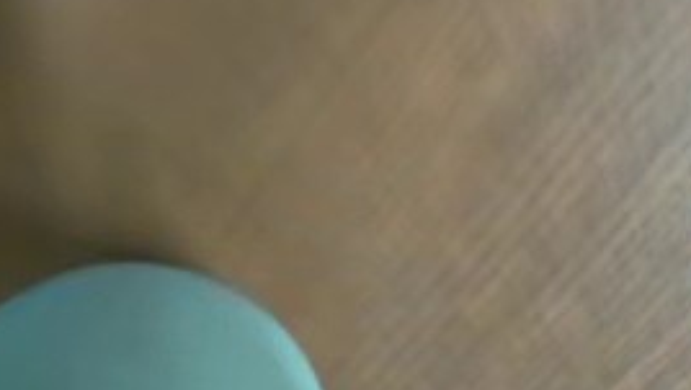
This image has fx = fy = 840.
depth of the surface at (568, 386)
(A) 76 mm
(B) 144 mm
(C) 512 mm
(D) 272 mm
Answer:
(B) 144 mm
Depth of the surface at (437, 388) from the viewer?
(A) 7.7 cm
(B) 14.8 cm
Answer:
(B) 14.8 cm
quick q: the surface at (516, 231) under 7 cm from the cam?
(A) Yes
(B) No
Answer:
(B) No
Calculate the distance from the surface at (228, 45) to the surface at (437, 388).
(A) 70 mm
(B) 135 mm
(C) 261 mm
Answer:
(A) 70 mm
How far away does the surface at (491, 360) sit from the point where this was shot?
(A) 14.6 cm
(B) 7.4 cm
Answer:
(A) 14.6 cm
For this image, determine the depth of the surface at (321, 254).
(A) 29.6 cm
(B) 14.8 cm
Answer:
(B) 14.8 cm
